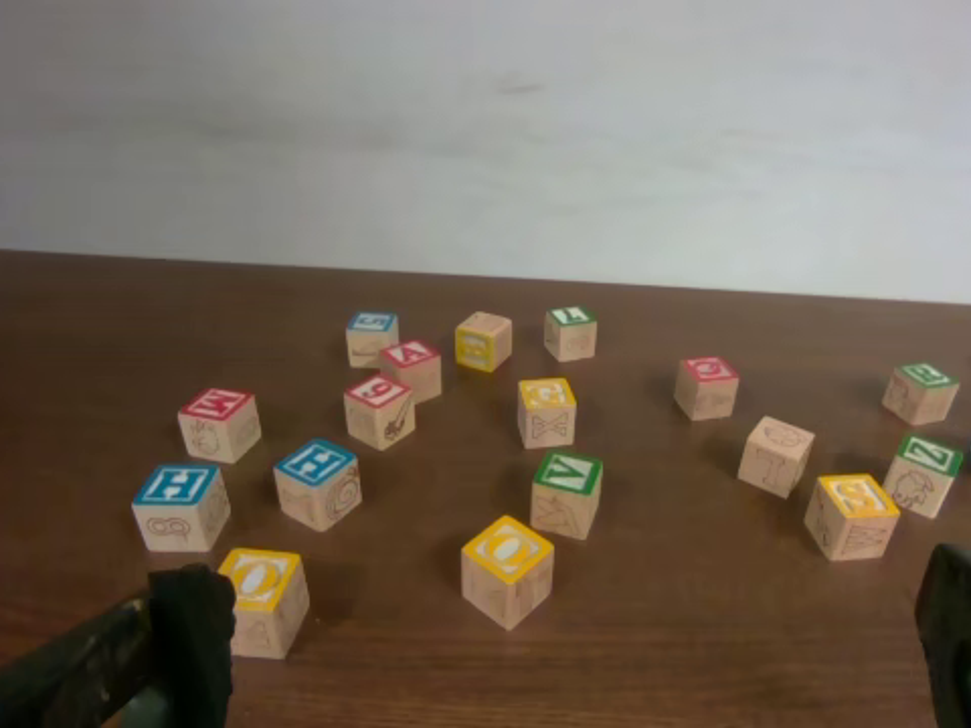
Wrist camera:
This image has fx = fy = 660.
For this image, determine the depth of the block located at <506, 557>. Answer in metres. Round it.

0.29

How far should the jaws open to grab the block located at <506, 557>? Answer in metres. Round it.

0.04

